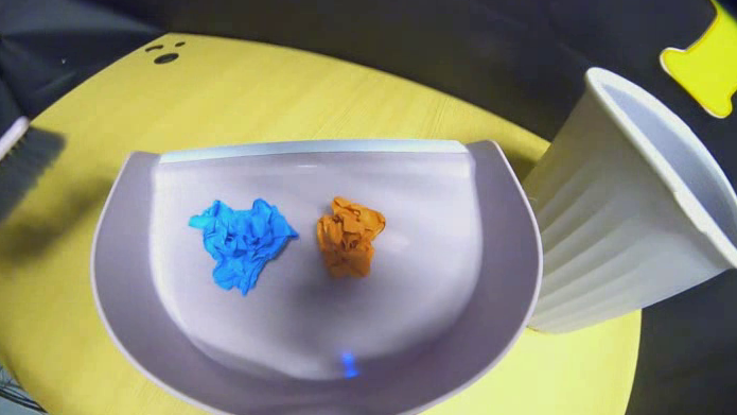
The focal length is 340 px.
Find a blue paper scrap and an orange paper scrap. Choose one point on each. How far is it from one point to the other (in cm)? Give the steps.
Blue paper scrap: at (241, 241), depth ~ 16.2 cm
Orange paper scrap: at (349, 235), depth ~ 16.1 cm
Gap in the image plane ~ 5.3 cm
Depth gap = 16.2 - 16.1 = 0.1 cm
Distance = sqrt(gap in the image plane**2 + depth gap**2) = sqrt(5.3**2 + 0.1**2) = 5.3 cm
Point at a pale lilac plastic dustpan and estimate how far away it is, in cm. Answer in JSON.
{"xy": [317, 286], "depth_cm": 15.6}
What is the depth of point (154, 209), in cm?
16.8
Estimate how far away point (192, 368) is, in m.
0.128
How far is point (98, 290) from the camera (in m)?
0.121
